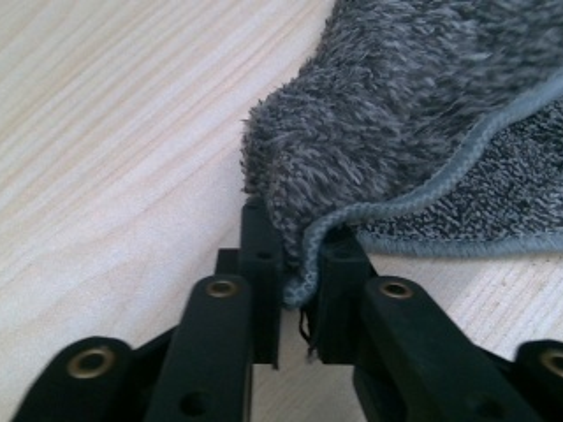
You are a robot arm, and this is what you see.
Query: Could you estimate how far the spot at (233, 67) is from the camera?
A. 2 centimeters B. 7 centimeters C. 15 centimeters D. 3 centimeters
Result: C.
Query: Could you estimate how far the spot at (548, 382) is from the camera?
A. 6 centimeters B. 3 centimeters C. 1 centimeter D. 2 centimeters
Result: A.
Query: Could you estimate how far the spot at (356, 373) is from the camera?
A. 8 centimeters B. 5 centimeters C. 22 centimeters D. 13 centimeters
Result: A.
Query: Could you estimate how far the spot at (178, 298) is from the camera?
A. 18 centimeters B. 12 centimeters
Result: B.
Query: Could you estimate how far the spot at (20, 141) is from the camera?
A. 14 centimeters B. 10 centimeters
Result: A.
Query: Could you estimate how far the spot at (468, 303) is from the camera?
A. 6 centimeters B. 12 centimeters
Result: B.
